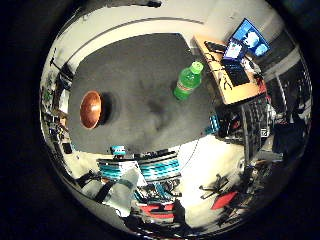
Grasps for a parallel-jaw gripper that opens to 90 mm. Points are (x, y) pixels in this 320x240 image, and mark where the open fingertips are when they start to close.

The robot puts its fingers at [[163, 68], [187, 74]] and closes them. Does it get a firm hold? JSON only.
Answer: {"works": false, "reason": "finger_hits_object"}

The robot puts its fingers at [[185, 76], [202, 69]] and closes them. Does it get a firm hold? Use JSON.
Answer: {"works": true}

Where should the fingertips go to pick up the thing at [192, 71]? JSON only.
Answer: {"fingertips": [[190, 63], [203, 80]]}

